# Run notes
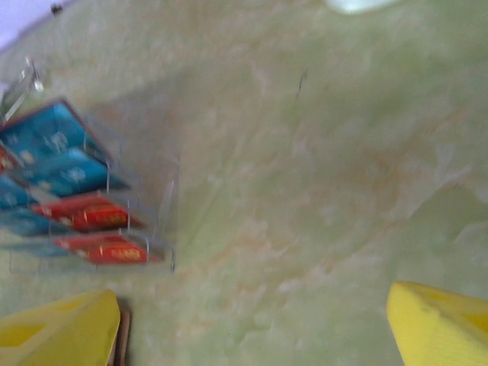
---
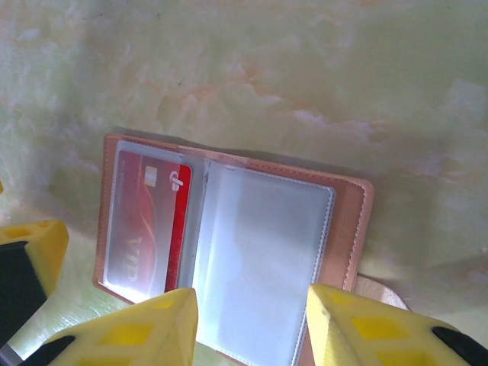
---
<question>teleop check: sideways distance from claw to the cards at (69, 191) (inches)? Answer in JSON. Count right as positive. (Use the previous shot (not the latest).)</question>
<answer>{"right_in": -5.9}</answer>
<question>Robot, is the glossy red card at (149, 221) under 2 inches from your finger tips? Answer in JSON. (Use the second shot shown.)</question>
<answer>{"value": false}</answer>
